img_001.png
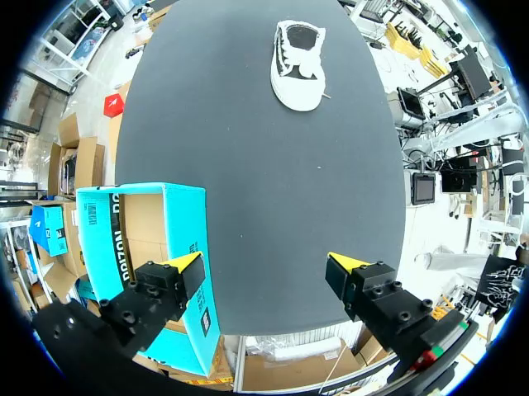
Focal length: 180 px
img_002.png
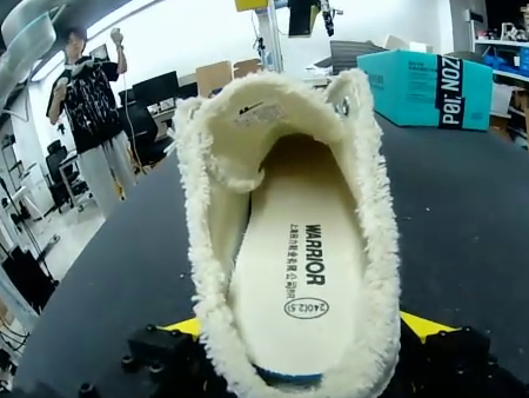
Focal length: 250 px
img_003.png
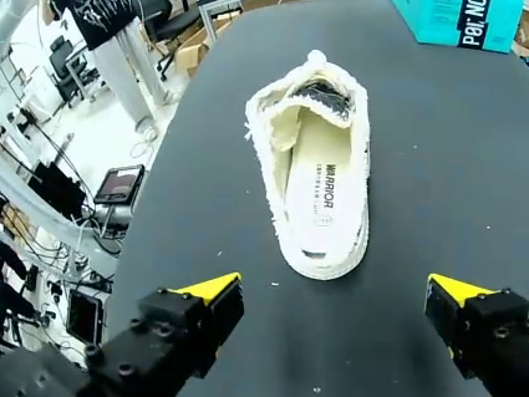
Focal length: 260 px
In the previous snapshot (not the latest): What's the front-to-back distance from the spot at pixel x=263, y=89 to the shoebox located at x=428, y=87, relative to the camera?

23.5 cm

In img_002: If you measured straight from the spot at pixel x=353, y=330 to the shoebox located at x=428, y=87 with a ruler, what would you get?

44.1 cm

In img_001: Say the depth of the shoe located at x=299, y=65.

24.7 cm

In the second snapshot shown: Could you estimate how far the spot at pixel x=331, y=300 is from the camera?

8.6 cm

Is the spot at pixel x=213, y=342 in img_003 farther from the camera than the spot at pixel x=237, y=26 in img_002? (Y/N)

N

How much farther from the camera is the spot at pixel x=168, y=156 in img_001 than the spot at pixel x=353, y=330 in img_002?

24.0 cm

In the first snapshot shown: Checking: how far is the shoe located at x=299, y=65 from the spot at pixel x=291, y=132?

13.2 cm

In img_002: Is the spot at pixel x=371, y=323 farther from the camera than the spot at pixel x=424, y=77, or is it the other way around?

the spot at pixel x=424, y=77

